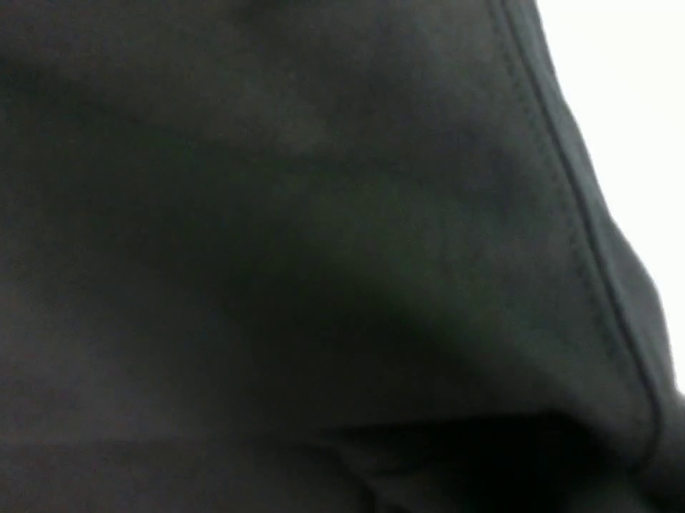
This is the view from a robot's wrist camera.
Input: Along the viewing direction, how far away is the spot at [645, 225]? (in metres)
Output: 0.133 m
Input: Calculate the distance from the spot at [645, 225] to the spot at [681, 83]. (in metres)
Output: 0.031 m
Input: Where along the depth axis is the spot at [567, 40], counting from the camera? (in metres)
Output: 0.135 m
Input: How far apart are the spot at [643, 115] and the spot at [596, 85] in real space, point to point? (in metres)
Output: 0.012 m
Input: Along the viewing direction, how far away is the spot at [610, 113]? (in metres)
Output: 0.134 m
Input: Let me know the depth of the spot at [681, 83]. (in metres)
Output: 0.135 m
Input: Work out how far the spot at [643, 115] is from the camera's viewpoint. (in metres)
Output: 0.135 m
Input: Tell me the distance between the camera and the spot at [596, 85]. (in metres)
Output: 0.135 m
